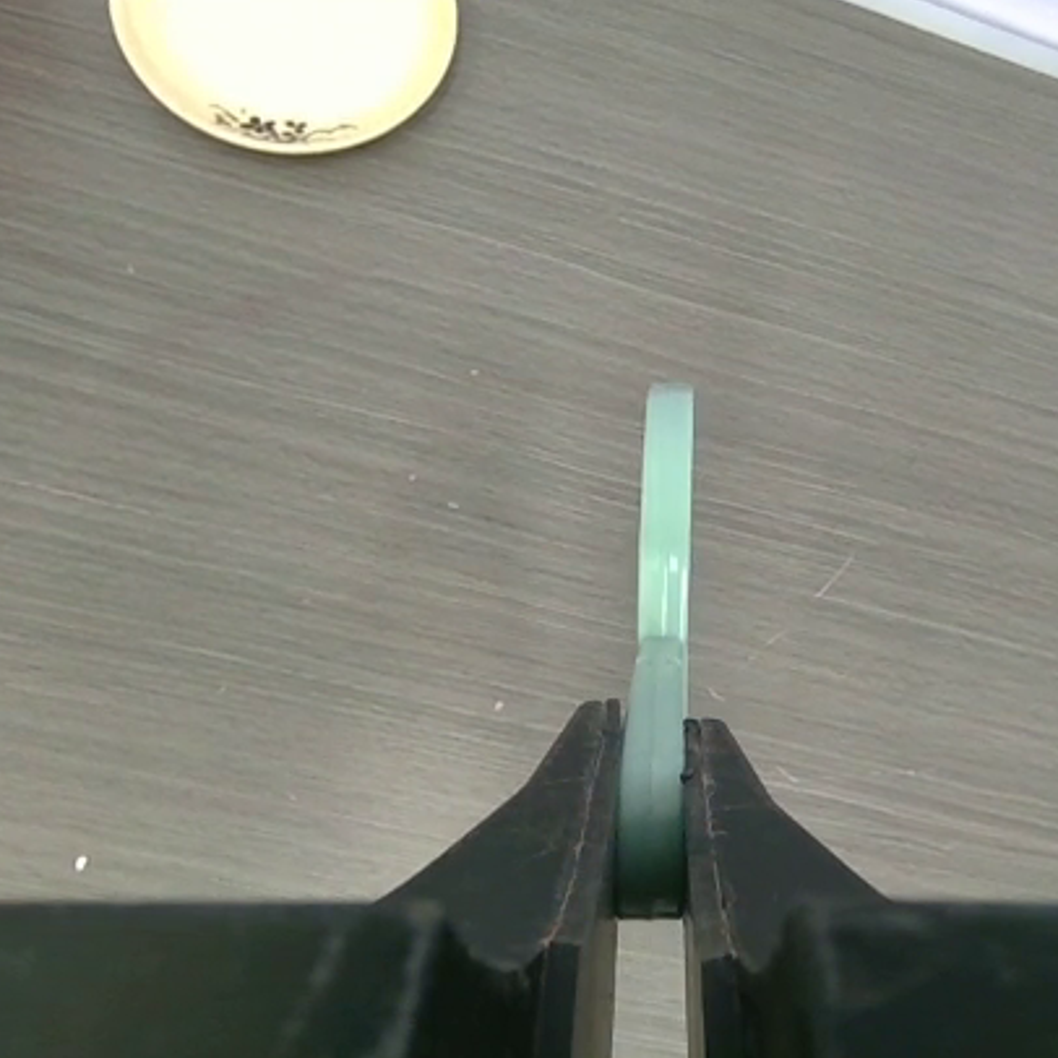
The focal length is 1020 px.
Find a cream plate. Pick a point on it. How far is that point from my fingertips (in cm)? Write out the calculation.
Where the fingertips would meet: at (651, 729), depth ≈ 14.9 cm
Cream plate: at (277, 66), depth ≈ 46.8 cm
Forward = object depth - fingertip depth = 46.8 - 14.9 = 31.9 cm
Right of the fingertips ≈ -18.0 cm
Down from the fingertips ≈ -26.8 cm
Straight-line distance = √(forward² + right² + down²) = √(31.9² + (-18.0)² + (-26.8)²) = 45.4 cm
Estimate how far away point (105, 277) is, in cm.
44.1
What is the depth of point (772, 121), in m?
0.519
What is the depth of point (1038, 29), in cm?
56.9
